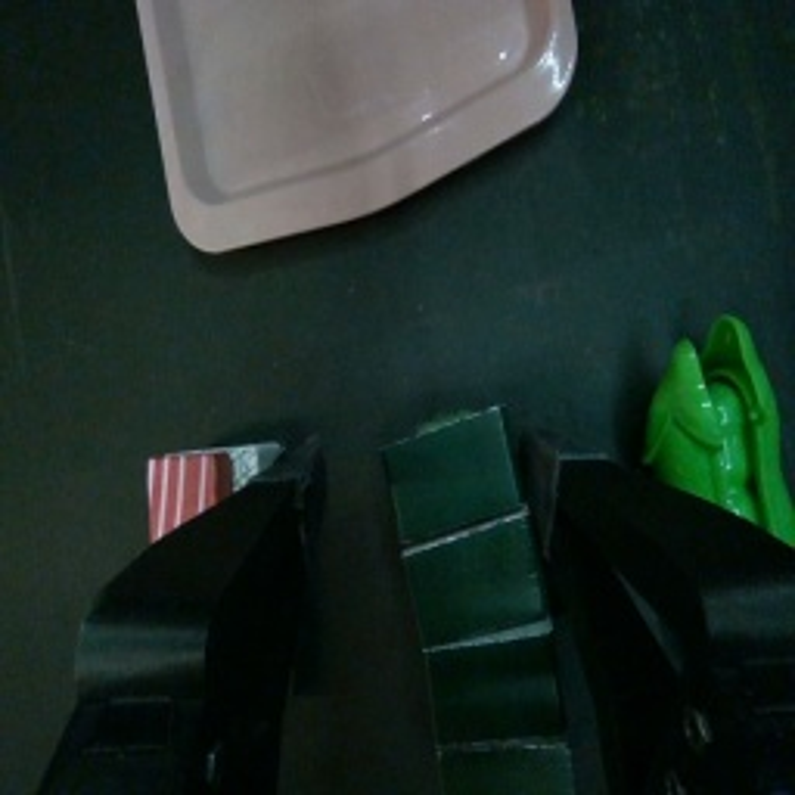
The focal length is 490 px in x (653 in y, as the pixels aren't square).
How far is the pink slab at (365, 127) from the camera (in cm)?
18.0
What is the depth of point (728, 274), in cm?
16.3
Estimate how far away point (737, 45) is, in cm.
16.7
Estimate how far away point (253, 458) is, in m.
0.159
